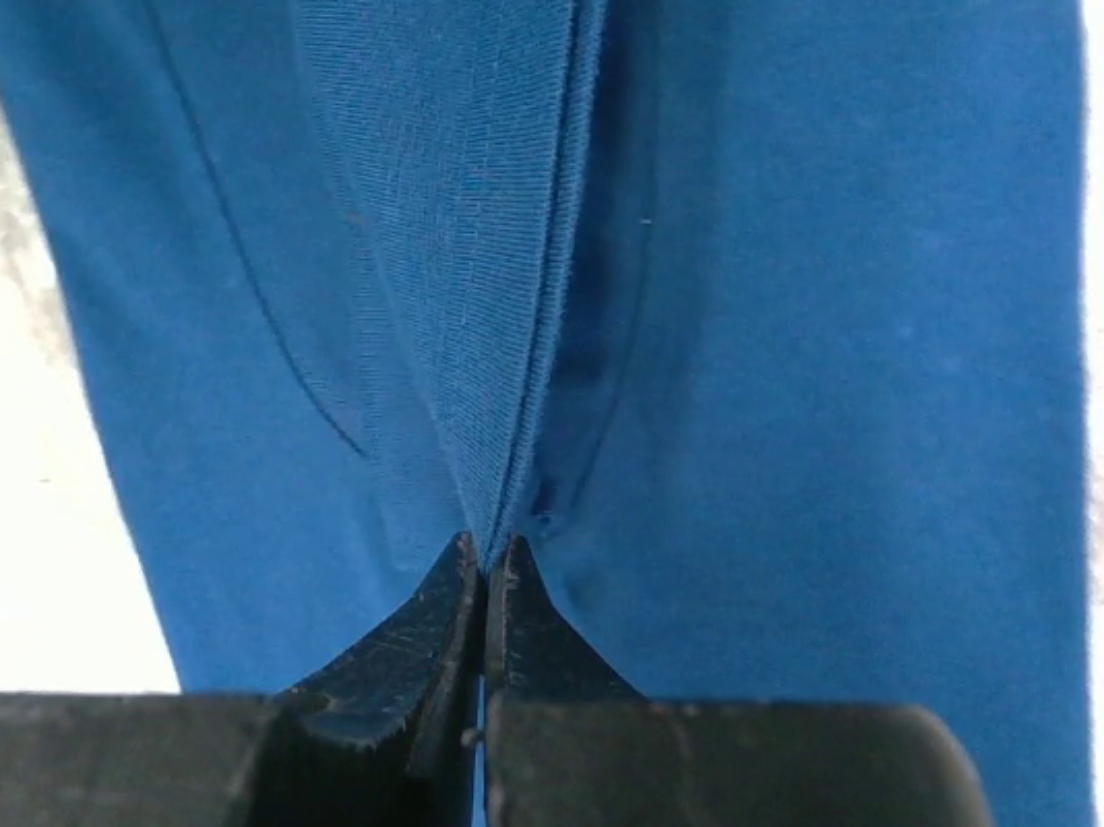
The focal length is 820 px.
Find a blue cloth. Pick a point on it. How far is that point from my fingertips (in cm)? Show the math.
Where the fingertips would meet: at (489, 551), depth ≈ 14.9 cm
Blue cloth: at (664, 269), depth ≈ 16.3 cm
Forward = object depth - fingertip depth = 16.3 - 14.9 = 1.4 cm
Right of the fingertips ≈ 3.5 cm
Down from the fingertips ≈ -5.5 cm
Distance = √(forward² + right² + down²) = √(1.4² + 3.5² + (-5.5)²) = 6.7 cm
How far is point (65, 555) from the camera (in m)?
0.237
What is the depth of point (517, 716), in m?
0.034
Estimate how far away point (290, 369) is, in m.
0.192
